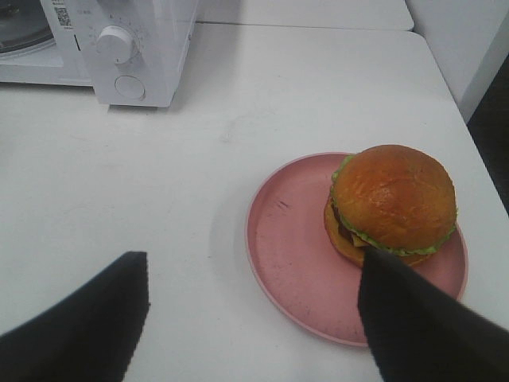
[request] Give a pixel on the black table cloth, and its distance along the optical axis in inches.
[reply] I can't tell, because I don't see any black table cloth.
